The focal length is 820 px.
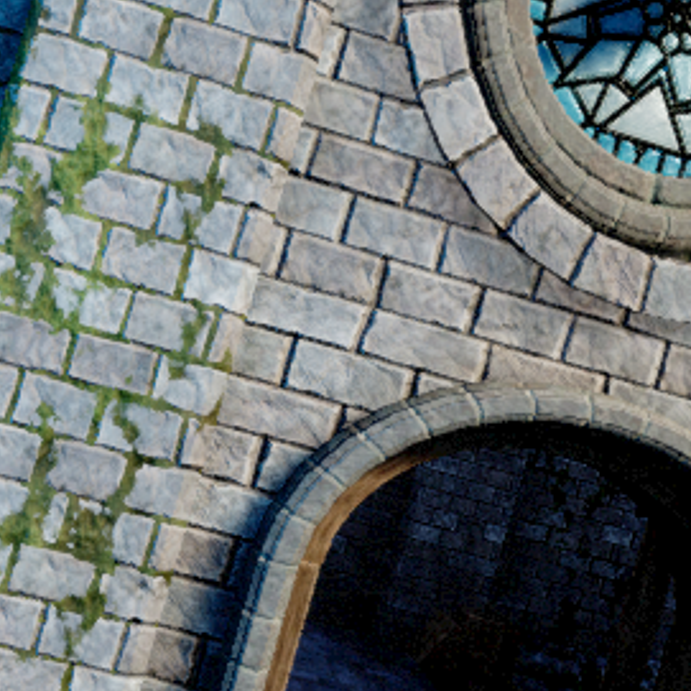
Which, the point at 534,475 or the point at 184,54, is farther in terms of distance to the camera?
the point at 534,475

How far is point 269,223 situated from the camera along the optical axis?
283 centimetres

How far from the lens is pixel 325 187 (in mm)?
2954

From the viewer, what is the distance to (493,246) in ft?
10.2

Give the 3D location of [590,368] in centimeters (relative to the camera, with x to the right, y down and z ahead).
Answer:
(89, 8, 322)

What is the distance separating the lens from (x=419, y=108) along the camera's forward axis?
3019 millimetres

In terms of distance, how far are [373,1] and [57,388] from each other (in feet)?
5.85

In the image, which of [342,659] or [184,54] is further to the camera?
[342,659]

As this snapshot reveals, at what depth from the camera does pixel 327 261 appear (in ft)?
9.74

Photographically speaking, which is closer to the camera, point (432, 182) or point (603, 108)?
point (432, 182)

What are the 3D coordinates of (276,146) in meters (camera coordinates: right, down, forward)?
(-0.25, -0.69, 2.79)

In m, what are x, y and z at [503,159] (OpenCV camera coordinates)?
(0.55, -0.68, 3.06)

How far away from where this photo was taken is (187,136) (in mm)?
2721

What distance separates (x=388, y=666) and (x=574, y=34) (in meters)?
6.54

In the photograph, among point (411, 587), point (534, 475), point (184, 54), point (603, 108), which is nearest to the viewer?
point (184, 54)

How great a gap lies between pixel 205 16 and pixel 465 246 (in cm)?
124

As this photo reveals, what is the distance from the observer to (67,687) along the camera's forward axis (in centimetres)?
273

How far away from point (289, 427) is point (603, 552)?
7476 mm

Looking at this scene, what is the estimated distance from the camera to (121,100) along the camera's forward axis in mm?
2664

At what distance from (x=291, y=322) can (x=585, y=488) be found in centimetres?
726

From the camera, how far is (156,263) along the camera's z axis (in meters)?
2.72

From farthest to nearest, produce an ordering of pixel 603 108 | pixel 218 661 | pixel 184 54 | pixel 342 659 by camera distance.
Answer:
pixel 342 659 → pixel 603 108 → pixel 218 661 → pixel 184 54

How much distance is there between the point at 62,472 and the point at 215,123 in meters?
1.30
